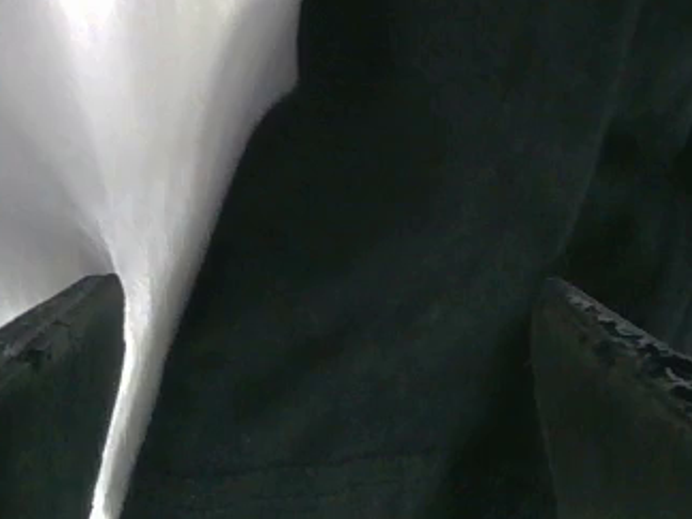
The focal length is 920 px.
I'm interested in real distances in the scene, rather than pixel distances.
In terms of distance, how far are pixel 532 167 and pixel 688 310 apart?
0.253 feet

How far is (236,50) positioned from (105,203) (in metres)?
0.03

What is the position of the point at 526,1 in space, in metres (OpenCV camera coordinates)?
(0.030, -0.044, 0.152)

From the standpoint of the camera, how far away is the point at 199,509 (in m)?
0.18

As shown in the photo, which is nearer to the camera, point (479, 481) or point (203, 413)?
point (203, 413)

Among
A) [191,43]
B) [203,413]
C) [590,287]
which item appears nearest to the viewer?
[191,43]

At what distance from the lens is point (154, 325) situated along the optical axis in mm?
167

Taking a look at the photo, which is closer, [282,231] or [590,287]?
[282,231]

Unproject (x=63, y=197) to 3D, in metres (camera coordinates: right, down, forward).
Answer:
(-0.046, -0.010, 0.145)

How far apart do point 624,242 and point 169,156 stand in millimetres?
108

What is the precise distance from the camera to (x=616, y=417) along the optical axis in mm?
101

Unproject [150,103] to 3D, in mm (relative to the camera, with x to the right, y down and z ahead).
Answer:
(-32, -25, 143)

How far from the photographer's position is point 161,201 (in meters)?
0.15

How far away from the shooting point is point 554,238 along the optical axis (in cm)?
18.6

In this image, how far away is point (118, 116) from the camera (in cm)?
14.2

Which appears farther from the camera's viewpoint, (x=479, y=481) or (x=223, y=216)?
(x=479, y=481)

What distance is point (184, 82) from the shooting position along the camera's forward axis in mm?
144

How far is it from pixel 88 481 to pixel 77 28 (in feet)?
0.21

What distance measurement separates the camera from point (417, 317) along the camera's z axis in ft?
0.59

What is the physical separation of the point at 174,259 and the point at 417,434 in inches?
2.85

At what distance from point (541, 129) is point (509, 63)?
0.64 inches

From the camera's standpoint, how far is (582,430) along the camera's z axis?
116 mm

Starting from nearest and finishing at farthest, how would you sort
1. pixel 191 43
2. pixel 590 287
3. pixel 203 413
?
pixel 191 43 → pixel 203 413 → pixel 590 287
